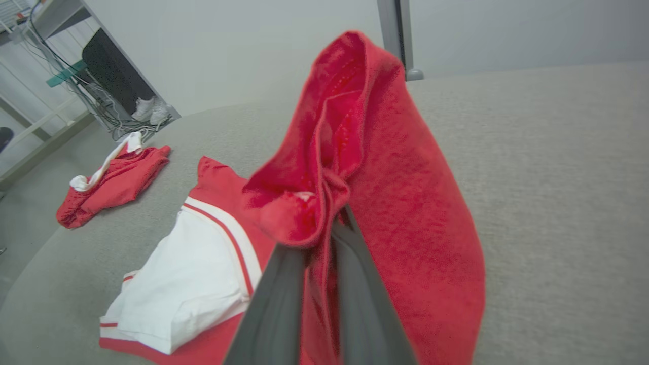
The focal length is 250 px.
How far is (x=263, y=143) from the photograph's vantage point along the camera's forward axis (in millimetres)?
338

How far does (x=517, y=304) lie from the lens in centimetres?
13.5

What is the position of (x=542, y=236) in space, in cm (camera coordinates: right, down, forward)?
(14.1, 3.7, 15.2)

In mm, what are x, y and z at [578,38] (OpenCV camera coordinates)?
(495, -271, 440)

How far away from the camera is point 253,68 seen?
78.1 centimetres

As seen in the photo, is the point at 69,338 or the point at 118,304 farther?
the point at 69,338

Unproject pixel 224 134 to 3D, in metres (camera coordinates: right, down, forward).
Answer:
(-0.161, -0.076, 0.411)

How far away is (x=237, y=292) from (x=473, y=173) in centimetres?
20.3

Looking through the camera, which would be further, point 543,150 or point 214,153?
point 214,153

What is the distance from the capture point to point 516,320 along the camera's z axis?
130 millimetres

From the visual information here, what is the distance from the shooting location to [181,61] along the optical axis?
870 mm

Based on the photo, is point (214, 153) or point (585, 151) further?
point (214, 153)

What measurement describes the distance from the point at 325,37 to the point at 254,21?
207mm

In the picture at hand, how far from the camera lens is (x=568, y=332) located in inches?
4.70

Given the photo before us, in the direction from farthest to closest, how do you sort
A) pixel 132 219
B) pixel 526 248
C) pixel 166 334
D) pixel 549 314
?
pixel 132 219 → pixel 166 334 → pixel 526 248 → pixel 549 314

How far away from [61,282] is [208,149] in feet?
0.838

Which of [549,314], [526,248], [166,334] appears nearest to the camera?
[549,314]

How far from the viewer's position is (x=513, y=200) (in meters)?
0.173

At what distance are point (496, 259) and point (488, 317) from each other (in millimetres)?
36

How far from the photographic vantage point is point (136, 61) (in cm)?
95.1

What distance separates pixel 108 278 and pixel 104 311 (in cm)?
4.0

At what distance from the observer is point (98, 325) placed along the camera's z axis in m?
0.231

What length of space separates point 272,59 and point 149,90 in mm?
1435
